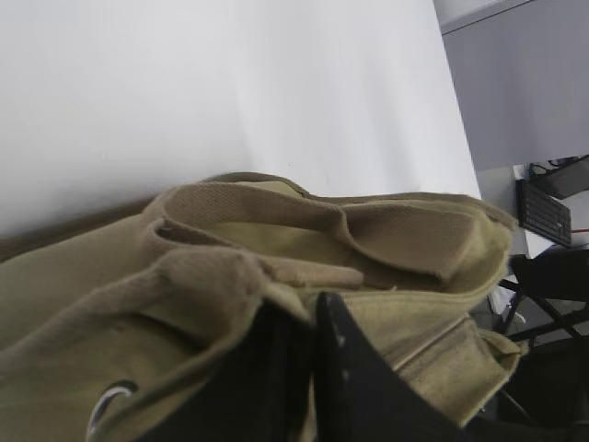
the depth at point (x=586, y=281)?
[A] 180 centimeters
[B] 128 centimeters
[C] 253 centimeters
A
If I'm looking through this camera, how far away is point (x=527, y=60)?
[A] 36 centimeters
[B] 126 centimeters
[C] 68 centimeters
B
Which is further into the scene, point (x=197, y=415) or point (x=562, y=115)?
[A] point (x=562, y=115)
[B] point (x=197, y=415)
A
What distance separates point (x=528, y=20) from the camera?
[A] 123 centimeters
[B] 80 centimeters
A
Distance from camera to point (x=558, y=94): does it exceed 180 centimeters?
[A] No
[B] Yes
A
